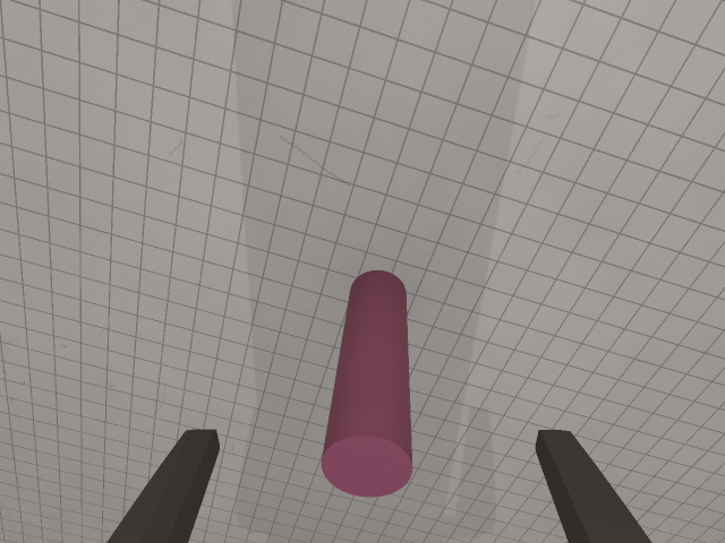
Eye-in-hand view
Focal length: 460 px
In this camera frame, the fingers aim at the cylinder once they move up.
Aligning the claw with the spot at pixel (590, 91) in the end effector's frame takes 6.2cm right and 7.6cm up.
From the end effector fingertips to the spot at pixel (688, 215) it is 12.4cm.
Along the tool axis, the spot at pixel (590, 91) sits beyond the tool tip by 6.1cm.
In the plane perpendicular to the gripper's axis, the tool must move to align with the spot at pixel (317, 248) by 2.1cm left and 2.2cm up.
Measured along the approach axis, the fingertips are short of the spot at pixel (317, 248) by 6.6cm.
